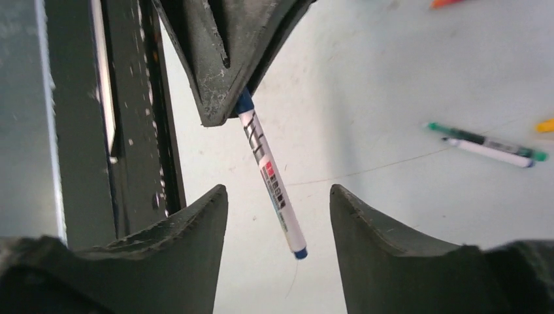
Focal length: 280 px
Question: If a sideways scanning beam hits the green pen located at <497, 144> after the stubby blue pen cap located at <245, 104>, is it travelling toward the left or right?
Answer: right

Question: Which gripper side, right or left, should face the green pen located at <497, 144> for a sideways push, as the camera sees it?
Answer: right

